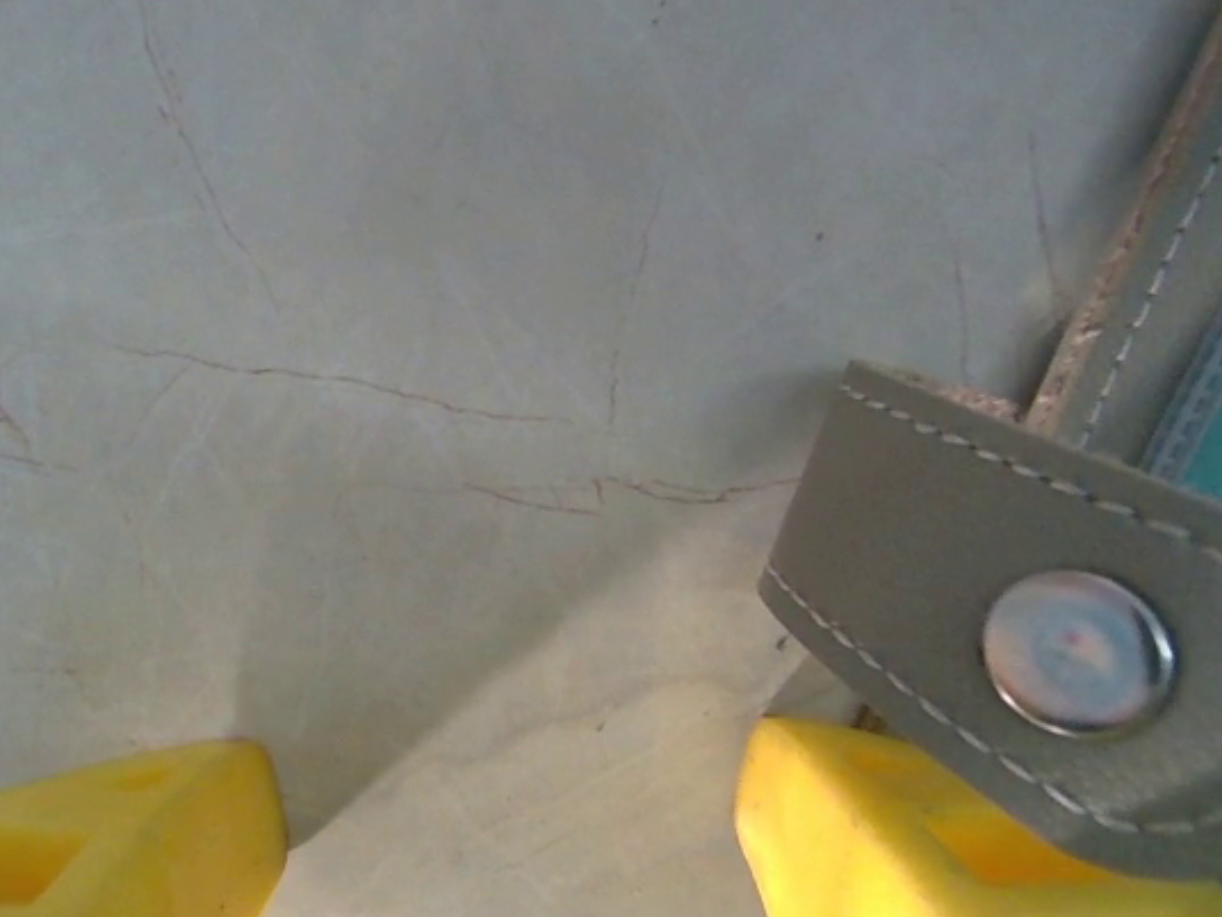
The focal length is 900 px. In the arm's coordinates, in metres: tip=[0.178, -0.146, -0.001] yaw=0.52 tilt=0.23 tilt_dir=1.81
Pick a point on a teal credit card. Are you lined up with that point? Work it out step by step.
Teal credit card: pixel (1191, 455)
Where the gripper would land: (505, 764)
Error right in the picture ~ 0.059 m
Error up in the picture ~ 0.035 m
Picture right, in the arm's axes = (cos(yaw), sin(yaw)) = (cos(0.52), sin(0.52)) = (0.868, 0.497)
Picture up, in the arm's axes = (-sin(yaw), cos(yaw)) = (-0.497, 0.868)
Move = error right * picture right + error up * picture up = 0.059 * (0.868, 0.497) + 0.035 * (-0.497, 0.868) = (0.034, 0.060) m
Goal = tip + move = (0.178, -0.146) + (0.034, 0.060) = (0.212, -0.086) m
Distance to move = sqrt(0.034**2 + 0.060**2) = 0.069 m
Lined up (within 0.02 m)? 0.069 >= 0.02, so no
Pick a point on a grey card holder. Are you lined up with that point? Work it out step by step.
Grey card holder: pixel (1020, 594)
Where the gripper would land: (505, 764)
Error right in the picture ~ 0.028 m
Error up in the picture ~ 0.033 m
Picture right, in the arm's axes = (cos(yaw), sin(yaw)) = (cos(0.52), sin(0.52)) = (0.868, 0.497)
Picture up, in the arm's axes = (-sin(yaw), cos(yaw)) = (-0.497, 0.868)
Move = error right * picture right + error up * picture up = 0.028 * (0.868, 0.497) + 0.033 * (-0.497, 0.868) = (0.008, 0.043) m
Goal = tip + move = (0.178, -0.146) + (0.008, 0.043) = (0.186, -0.103) m
Distance to move = sqrt(0.008**2 + 0.043**2) = 0.044 m
Lined up (within 0.02 m)? 0.044 >= 0.02, so no
